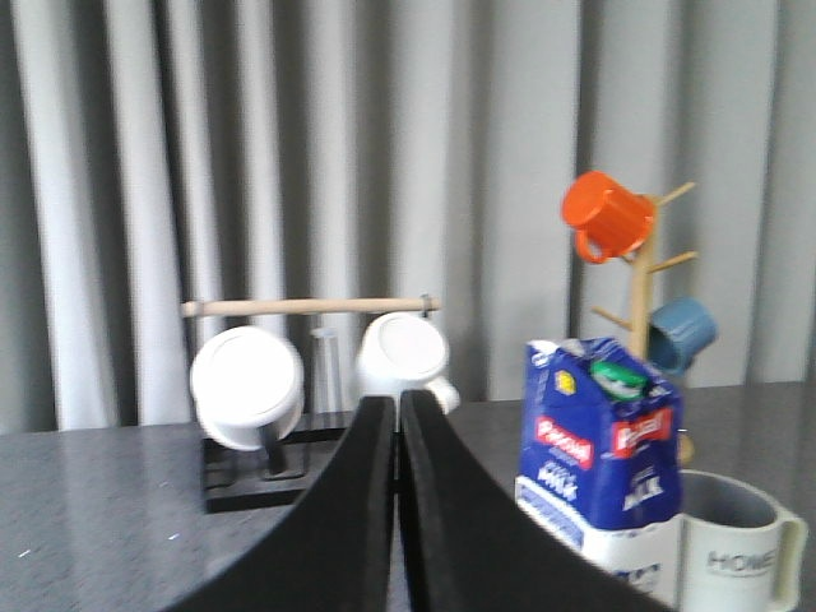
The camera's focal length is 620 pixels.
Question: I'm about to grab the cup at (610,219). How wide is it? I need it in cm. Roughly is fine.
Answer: approx. 9 cm

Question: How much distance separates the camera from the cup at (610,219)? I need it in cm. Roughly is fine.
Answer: approx. 65 cm

